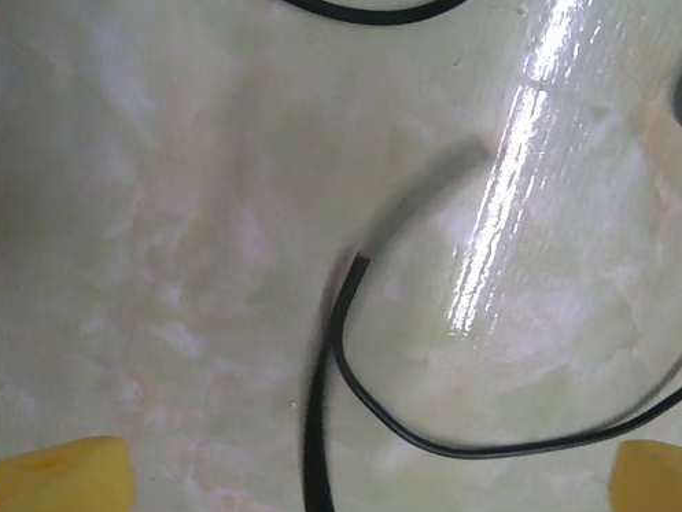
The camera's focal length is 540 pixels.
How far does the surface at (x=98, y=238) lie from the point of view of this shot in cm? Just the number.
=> 14.3
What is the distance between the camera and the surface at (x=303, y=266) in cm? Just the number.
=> 14.8
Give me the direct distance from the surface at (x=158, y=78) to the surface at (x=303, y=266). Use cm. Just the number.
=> 5.9
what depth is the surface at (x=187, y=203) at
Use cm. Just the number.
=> 14.0
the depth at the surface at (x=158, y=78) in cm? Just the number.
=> 12.8
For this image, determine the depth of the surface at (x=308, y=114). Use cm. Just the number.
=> 13.2
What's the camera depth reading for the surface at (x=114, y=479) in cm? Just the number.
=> 8.7
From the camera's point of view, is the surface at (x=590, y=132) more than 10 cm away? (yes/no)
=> Yes.
